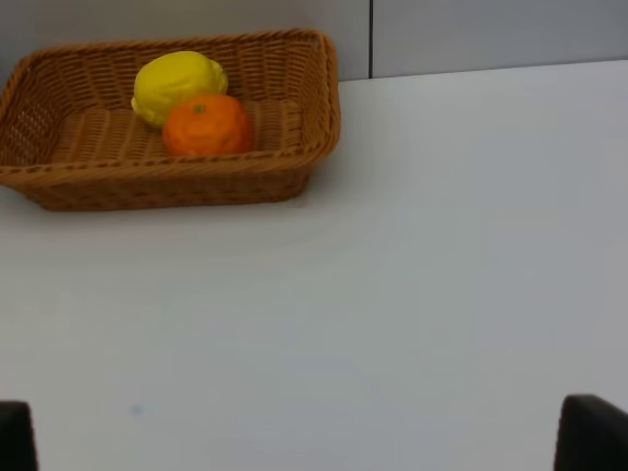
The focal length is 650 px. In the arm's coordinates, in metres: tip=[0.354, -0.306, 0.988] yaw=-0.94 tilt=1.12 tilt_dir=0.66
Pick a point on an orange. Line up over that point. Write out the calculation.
Orange: pixel (207, 124)
Going straight down, the gripper lands: below the image
Gap right in the image: about -0.073 m
Gap up in the image: about 0.380 m
Image right, in the arm's axes = (cos(yaw), sin(yaw)) = (cos(-0.94), sin(-0.94)) = (0.590, -0.808)
Image up, in the arm's axes = (-sin(yaw), cos(yaw)) = (0.808, 0.590)
Move = gap right * image right + gap up * image up = -0.073 * (0.590, -0.808) + 0.380 * (0.808, 0.590) = (0.264, 0.283) m
New position = tip + move = (0.354, -0.306) + (0.264, 0.283) = (0.618, -0.023) m
Length of the move = sqrt(0.264^2 + 0.283^2) = 0.387 m
Already lined up (within 0.02 m)? 0.387 >= 0.02, so no
